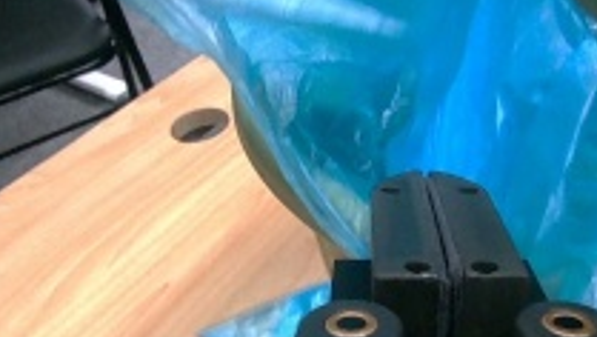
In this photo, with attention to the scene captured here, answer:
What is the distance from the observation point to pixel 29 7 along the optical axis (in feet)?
4.08

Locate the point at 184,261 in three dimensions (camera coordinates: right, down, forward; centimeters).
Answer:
(-7.2, 6.0, 40.7)

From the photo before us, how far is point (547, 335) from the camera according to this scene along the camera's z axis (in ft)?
0.22

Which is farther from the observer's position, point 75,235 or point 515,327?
point 75,235

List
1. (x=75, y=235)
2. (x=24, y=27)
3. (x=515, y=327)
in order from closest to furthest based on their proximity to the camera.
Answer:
(x=515, y=327) < (x=75, y=235) < (x=24, y=27)

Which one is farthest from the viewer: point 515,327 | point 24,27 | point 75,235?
point 24,27

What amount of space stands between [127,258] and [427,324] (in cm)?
36.7

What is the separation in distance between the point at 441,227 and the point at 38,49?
3.681ft

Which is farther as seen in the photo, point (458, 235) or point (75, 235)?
point (75, 235)

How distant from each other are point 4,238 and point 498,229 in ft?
1.44

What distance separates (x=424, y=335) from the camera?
79mm

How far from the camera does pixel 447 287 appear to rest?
7.9 centimetres

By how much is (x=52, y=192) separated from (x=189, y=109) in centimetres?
13.1

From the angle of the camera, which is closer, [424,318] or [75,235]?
[424,318]

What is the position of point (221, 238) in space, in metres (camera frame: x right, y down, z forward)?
(-0.050, 0.047, 0.418)

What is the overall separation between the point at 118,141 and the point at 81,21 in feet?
2.34

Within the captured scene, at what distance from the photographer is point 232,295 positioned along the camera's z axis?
14.80 inches

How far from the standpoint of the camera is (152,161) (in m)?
0.50

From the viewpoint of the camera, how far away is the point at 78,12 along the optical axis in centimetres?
119.3

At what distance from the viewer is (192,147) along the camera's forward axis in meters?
0.51

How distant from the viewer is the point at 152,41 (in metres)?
2.08

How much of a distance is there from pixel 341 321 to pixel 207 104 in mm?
497

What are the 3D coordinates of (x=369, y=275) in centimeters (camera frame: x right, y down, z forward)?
(1.0, 1.5, 8.7)
